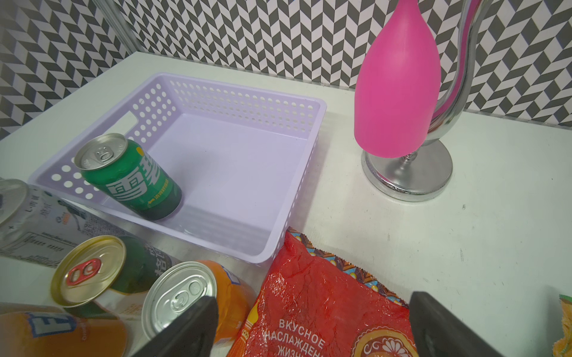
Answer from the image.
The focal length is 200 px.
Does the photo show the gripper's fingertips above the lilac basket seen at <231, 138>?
No.

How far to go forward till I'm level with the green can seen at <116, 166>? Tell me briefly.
14.8 centimeters in the pointing direction.

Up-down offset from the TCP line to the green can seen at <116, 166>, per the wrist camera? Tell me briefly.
Approximately 0.4 centimeters up.

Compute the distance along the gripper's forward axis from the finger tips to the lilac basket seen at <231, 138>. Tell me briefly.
I'd say 32.0 centimeters.

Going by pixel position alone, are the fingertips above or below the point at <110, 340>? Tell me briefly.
In the photo, the fingertips are above the point at <110, 340>.

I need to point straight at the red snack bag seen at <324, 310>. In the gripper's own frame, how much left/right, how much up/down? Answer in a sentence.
It's 2.3 centimeters right and 11.8 centimeters down in the gripper's frame.

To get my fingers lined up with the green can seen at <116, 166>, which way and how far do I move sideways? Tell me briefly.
Approximately 21.3 centimeters left.

